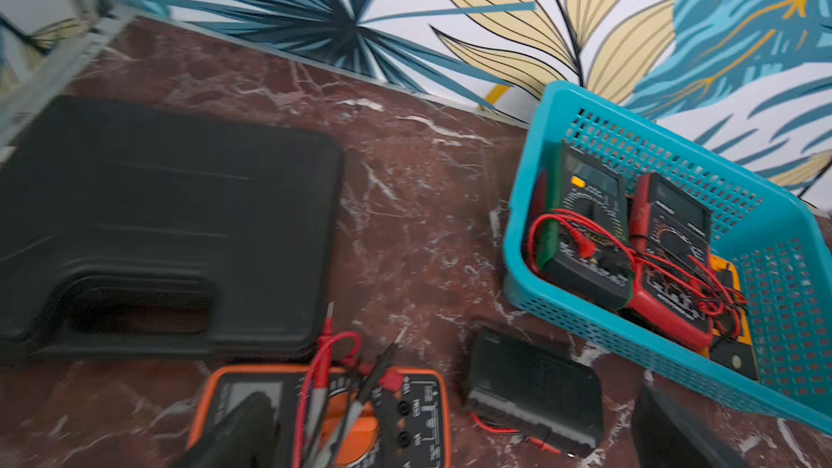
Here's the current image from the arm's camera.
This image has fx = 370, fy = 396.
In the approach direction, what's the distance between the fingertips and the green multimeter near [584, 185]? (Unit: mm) 274mm.
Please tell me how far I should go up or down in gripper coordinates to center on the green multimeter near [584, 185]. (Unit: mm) 73mm down.
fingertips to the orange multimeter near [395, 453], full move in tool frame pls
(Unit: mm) 42mm left, 182mm down, 94mm forward.
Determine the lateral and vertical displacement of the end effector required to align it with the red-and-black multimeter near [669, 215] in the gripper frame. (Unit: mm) 232mm right, 114mm down.
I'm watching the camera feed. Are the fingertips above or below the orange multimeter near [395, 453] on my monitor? Above.
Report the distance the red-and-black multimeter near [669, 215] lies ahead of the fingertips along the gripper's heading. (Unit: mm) 289mm.
